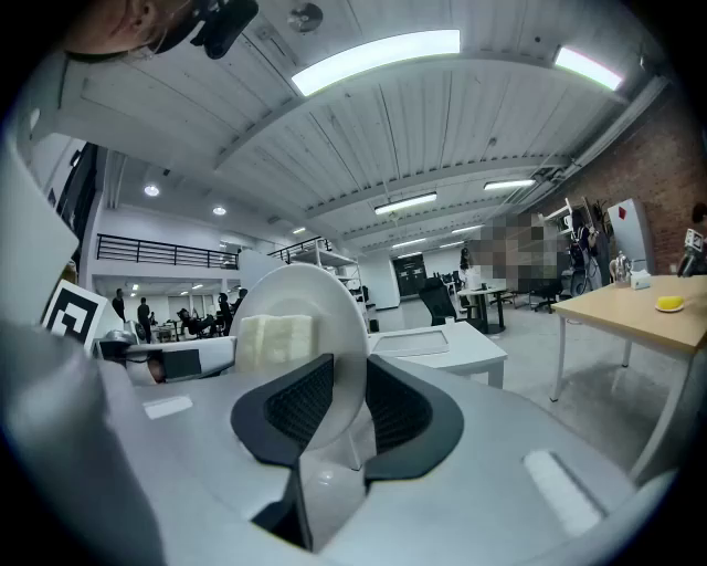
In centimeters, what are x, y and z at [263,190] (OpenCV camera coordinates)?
(-129.3, -123.5, 207.7)

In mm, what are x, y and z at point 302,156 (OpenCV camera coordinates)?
(-597, -1409, 1662)

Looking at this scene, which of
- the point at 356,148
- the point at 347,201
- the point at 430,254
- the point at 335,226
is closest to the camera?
the point at 356,148

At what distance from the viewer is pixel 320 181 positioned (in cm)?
221.0

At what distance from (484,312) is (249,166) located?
369.0 centimetres

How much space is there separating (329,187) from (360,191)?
512 millimetres

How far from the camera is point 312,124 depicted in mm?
1256

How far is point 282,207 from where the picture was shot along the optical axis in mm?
2424

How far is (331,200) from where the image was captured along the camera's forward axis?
2731 mm

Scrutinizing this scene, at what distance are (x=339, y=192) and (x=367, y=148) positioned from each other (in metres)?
0.98

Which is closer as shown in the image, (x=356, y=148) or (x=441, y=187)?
(x=356, y=148)

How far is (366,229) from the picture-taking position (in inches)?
169.21

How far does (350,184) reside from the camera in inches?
94.03

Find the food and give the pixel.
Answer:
(274, 337)

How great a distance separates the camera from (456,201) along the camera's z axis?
10.915 ft

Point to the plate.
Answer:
(309, 296)

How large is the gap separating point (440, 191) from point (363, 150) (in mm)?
1938

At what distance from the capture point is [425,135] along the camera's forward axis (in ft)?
4.94

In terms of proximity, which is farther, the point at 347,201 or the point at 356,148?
the point at 347,201
